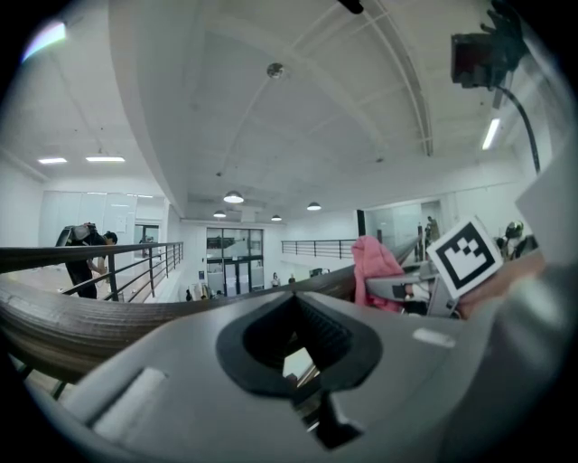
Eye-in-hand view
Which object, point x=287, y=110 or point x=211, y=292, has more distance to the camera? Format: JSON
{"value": "point x=211, y=292"}
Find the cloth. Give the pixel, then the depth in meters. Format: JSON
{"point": [374, 272], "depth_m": 0.19}
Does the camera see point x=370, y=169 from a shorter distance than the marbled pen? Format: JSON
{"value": null}
